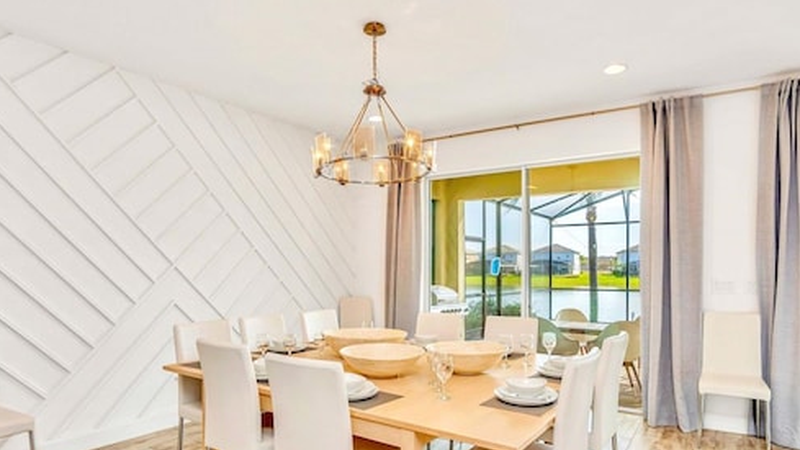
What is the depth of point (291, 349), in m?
2.861
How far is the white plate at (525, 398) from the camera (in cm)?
202.1
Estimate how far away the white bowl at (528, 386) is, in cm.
207.5
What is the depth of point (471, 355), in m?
2.496
